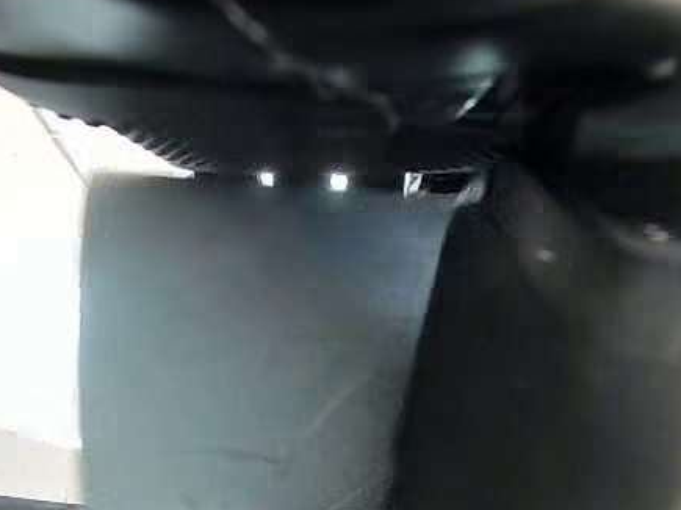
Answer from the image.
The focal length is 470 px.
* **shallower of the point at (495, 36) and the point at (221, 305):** the point at (495, 36)
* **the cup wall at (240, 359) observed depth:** 7 centimeters
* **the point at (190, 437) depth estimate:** 7 centimeters
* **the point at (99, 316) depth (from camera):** 7 centimeters
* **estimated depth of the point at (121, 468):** 7 centimeters
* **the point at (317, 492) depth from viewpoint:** 7 centimeters
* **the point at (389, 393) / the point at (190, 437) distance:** 3 centimeters
